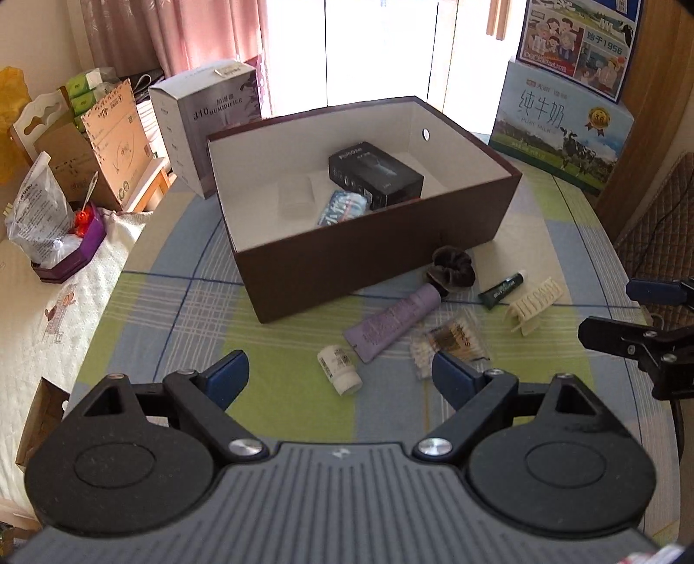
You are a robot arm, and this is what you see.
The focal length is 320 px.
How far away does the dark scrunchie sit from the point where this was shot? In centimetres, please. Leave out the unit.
36.4

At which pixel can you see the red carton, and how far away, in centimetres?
not in frame

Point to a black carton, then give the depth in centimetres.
(x=375, y=174), 44.0 cm

